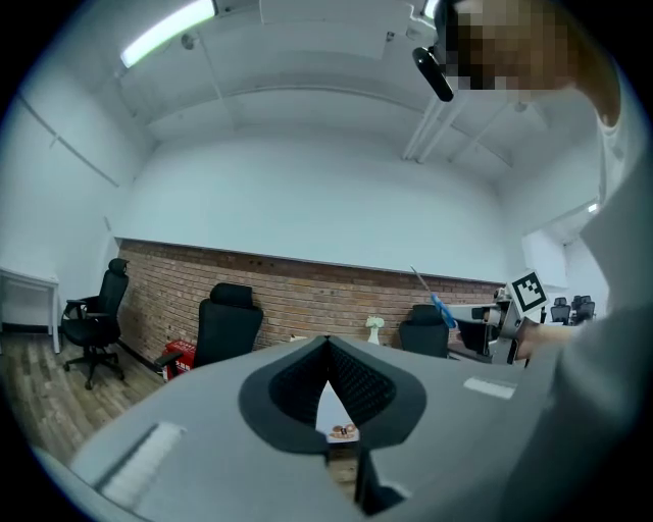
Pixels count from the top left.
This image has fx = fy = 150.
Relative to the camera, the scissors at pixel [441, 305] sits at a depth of 9.9 in.
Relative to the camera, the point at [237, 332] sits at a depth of 38.1 in.
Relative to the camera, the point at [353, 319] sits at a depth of 47.3 in.
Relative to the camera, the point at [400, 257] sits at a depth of 47.5 in.
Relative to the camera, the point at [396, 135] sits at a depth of 59.6 in.
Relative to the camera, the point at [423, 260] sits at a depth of 47.9 in.
